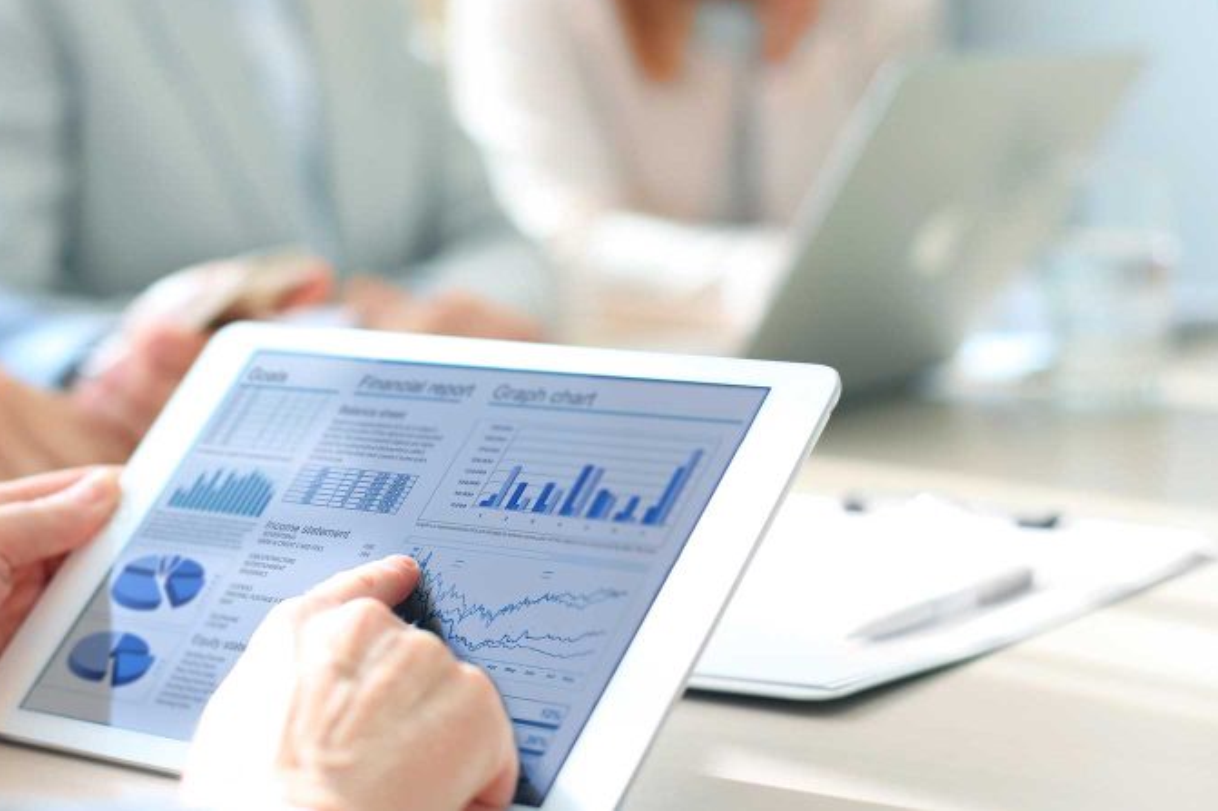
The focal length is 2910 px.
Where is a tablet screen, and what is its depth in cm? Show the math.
Position in the image: (431, 492)
Edges: (91, 597), (726, 469)
Apparent size = √((726 − 91)² + (597 − 469)²) = 648 px
True size ≈ 18.8 cm
Distance = focal length × true size ÷ apparent size = 2910 × 18.8 ÷ 648 = 84.4 cm
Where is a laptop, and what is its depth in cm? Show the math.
Position in the image: (935, 207)
Edges: (790, 360), (1095, 55)
Apparent size = √((1095 − 790)² + (360 − 55)²) = 431 px
True size ≈ 21.2 cm
Distance = focal length × true size ÷ apparent size = 2910 × 21.2 ÷ 431 = 143.1 cm
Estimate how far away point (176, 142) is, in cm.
195.2
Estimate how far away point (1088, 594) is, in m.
0.994
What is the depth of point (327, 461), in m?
0.876
